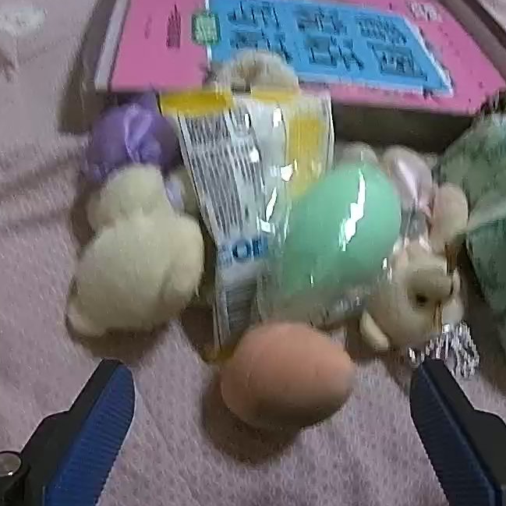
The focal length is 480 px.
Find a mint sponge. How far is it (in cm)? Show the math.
Location: (340, 233)
Edge pixels: (319, 307), (362, 162)
Span in the image = √((362 - 319)² + (307 - 162)²) = 151 px
Real span ≈ 5.7 cm
Distance = focal length · real span / span in the image = 480 · 5.7 / 151 = 18.1 cm
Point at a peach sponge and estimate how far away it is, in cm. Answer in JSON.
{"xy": [286, 375], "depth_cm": 15.0}
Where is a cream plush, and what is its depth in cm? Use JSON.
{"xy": [135, 258], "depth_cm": 16.0}
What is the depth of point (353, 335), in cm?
20.3
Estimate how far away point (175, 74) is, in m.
0.27
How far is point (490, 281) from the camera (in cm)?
19.3
